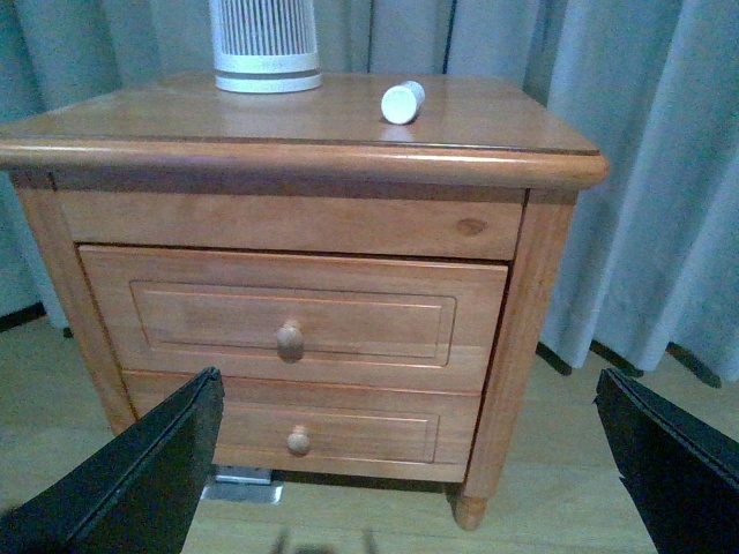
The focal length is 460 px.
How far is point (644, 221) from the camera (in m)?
0.752
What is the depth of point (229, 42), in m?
0.514
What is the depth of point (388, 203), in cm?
35.9
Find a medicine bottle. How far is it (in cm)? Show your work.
Location: (402, 102)
Endpoints: (385, 93), (418, 110)
Apparent size = √((418 − 385)² + (110 − 93)²) = 37 px
Physical size ≈ 3.1 cm
Depth = focal length × physical size ÷ apparent size = 460 × 3.1 ÷ 37 = 38.5 cm
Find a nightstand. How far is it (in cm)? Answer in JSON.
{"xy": [346, 162], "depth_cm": 33.5}
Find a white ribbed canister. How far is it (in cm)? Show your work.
Location: (265, 44)
Endpoints: (213, 48), (316, 43)
Apparent size = √((316 − 213)² + (48 − 43)²) = 103 px
Physical size ≈ 12.1 cm
Depth = focal length × physical size ÷ apparent size = 460 × 12.1 ÷ 103 = 54.0 cm
